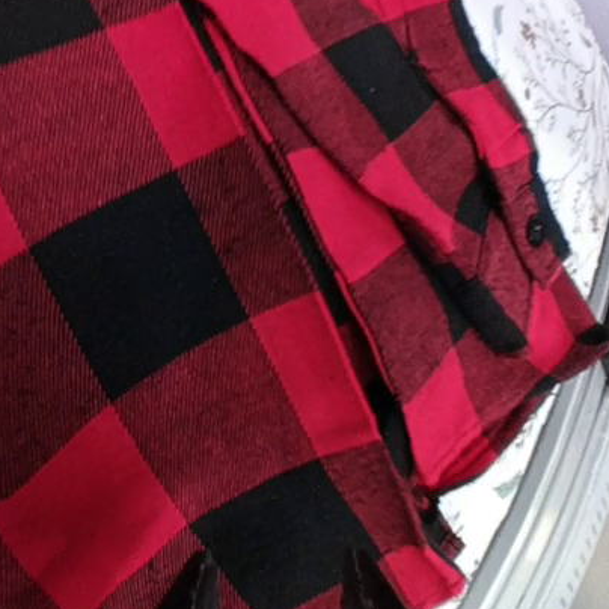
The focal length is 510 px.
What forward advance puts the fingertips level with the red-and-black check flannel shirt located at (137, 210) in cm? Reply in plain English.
4.6 centimetres more.
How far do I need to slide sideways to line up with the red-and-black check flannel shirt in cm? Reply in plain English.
3.2 centimetres to the left.
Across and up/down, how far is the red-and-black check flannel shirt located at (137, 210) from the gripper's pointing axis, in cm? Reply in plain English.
It's 3.2 centimetres to the left and 6.0 centimetres up in the gripper's frame.
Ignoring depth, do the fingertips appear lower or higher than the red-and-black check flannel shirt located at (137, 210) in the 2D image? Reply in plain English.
The fingertips are lower in the 2D image.
